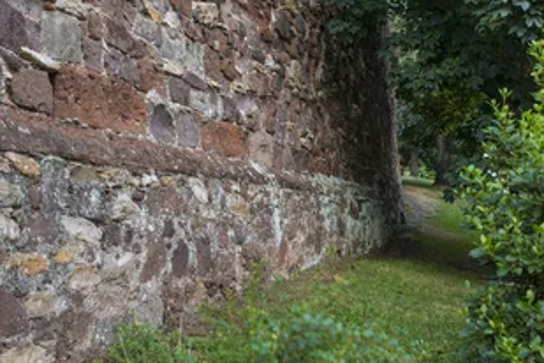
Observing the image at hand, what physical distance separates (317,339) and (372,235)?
22.3 ft

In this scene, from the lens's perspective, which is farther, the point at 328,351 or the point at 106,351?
the point at 106,351

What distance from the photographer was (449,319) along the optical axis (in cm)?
485

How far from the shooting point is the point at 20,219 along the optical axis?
101 inches

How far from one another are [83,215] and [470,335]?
1.88 metres

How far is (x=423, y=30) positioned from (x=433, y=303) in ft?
10.4

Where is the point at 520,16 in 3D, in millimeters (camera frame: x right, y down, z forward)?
(2304, -1523, 5826)

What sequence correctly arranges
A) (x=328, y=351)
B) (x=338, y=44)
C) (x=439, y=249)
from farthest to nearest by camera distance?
(x=439, y=249) > (x=338, y=44) > (x=328, y=351)

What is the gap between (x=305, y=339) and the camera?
1597 mm

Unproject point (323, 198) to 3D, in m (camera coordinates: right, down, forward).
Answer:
(0.51, 0.16, 6.41)

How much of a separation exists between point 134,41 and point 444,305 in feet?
11.3

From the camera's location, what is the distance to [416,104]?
10.0m

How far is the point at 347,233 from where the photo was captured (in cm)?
718

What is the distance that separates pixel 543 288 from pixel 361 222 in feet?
15.7

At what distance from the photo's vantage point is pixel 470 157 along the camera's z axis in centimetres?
743

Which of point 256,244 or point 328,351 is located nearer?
point 328,351

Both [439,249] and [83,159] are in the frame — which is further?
[439,249]

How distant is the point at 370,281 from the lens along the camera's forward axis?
6.03 metres

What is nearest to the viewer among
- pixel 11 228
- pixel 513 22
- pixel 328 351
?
pixel 328 351

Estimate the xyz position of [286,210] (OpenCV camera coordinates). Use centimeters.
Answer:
(12, 23, 537)

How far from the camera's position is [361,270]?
653 centimetres

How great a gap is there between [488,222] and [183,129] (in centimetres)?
180

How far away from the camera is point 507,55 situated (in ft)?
22.2
